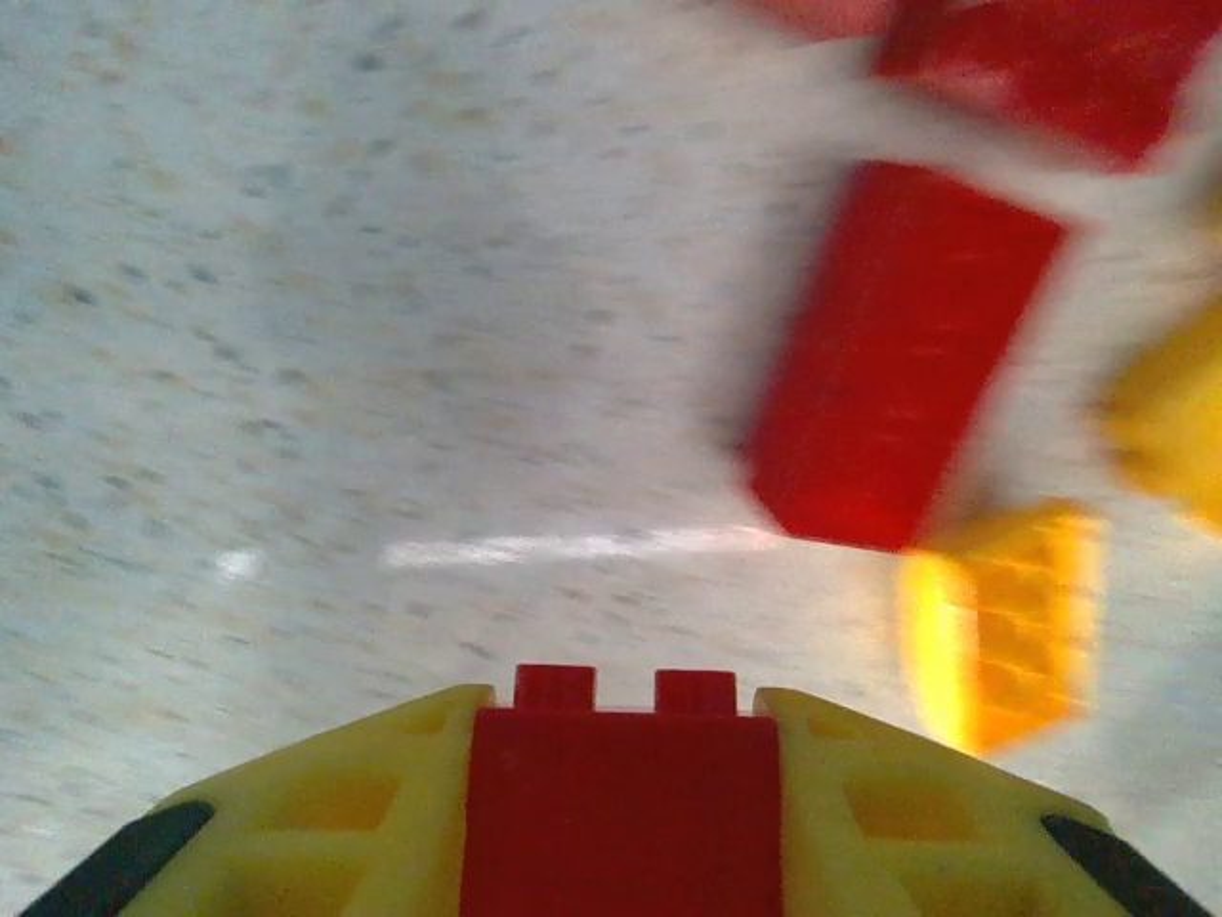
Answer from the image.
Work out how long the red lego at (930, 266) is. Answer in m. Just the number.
0.062

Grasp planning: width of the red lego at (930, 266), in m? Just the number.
0.034

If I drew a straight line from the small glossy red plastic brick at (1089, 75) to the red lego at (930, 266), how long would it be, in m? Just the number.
0.036

